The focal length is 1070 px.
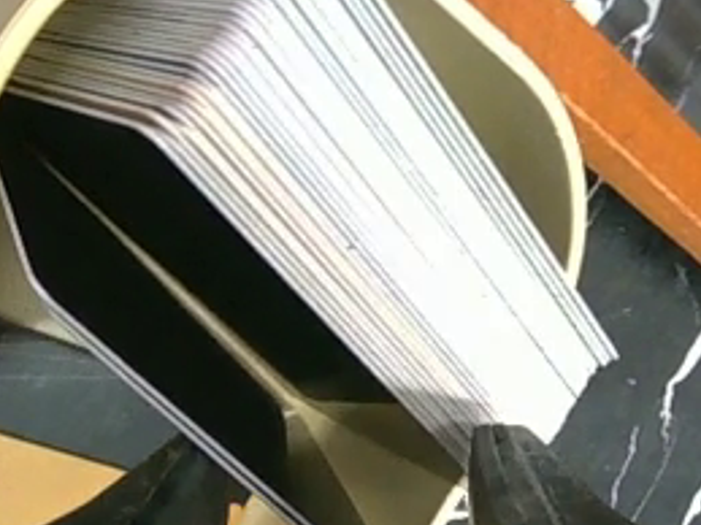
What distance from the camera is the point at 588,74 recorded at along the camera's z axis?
7.49 inches

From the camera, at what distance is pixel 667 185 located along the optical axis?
0.686 ft

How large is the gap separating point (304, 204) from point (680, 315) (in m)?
0.171

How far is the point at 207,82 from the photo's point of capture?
115mm

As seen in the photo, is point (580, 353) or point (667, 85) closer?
point (580, 353)

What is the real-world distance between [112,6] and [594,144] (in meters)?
0.100

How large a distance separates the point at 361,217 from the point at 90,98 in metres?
0.034

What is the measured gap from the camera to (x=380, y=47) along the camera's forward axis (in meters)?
0.127

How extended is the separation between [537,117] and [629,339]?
11.0cm

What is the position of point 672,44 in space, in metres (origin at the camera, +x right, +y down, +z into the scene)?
(0.070, -0.047, 0.232)

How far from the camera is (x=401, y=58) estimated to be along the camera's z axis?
129mm

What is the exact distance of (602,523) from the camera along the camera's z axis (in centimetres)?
9.5

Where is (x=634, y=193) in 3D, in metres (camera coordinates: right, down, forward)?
(0.057, -0.014, 0.211)

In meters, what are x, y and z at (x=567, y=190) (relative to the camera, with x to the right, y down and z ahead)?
(0.036, -0.012, 0.174)

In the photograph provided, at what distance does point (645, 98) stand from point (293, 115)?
0.107m

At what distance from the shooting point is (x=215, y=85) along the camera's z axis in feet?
0.379

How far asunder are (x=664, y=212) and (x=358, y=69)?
0.112 meters

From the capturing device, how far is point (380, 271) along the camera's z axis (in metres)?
0.133

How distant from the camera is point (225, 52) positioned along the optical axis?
11.6 cm
